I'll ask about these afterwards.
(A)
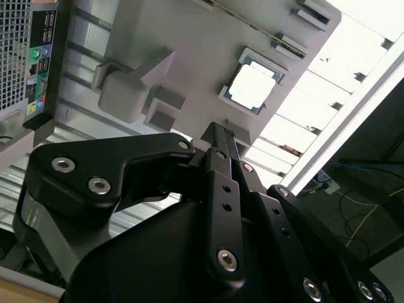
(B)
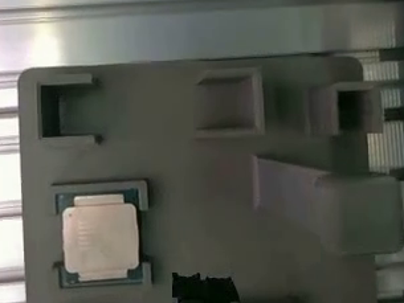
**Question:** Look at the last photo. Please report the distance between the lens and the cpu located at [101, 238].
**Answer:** about 30.6 centimeters

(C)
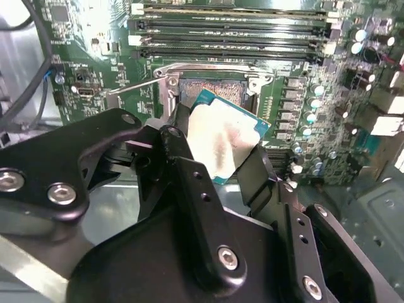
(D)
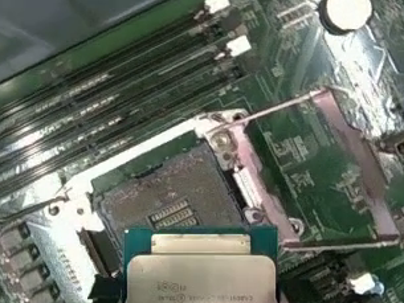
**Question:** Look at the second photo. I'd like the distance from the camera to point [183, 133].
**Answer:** about 32.4 centimeters

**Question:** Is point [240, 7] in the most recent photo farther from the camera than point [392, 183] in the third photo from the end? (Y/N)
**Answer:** Y

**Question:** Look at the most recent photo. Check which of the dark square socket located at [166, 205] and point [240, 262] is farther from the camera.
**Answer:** the dark square socket located at [166, 205]

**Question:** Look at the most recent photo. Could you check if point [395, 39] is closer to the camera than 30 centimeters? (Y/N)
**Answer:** Y

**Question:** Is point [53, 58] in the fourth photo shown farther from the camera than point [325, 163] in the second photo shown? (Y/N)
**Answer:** N

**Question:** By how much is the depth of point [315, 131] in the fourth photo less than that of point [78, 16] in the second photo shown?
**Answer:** 7.2 centimeters

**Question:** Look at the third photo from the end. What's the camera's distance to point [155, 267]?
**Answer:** about 32.7 centimeters

